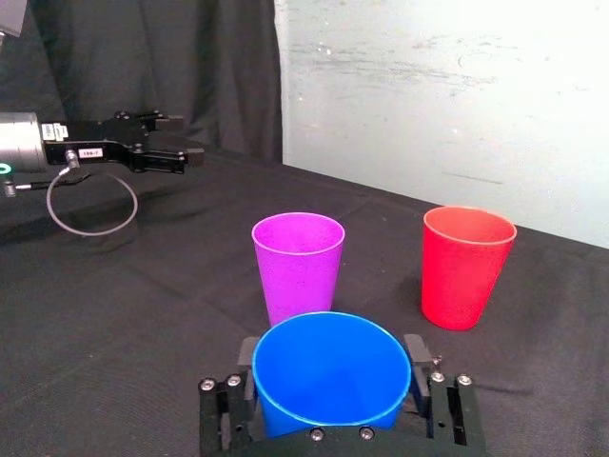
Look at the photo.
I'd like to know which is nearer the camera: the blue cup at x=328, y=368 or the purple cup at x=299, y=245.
Closer: the blue cup
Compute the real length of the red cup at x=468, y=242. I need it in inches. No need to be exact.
close to 4 inches
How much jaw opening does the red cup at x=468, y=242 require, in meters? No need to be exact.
I'd estimate 0.05 meters.
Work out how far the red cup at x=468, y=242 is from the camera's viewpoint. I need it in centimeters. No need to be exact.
About 24 centimeters.
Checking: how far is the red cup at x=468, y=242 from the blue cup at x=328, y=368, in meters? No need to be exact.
It's about 0.13 meters.
